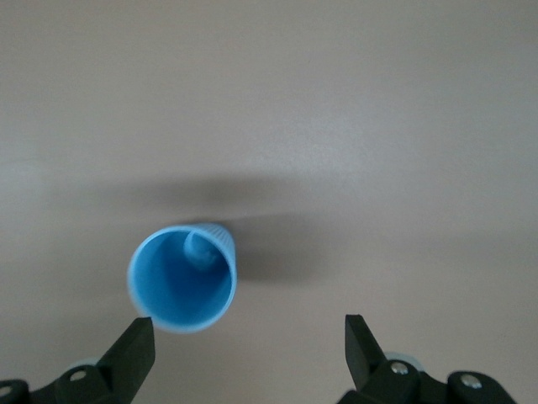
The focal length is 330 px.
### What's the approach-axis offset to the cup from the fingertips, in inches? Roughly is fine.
Around 6 inches to go.

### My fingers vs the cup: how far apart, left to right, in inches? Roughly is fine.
It's 3 inches to the left.

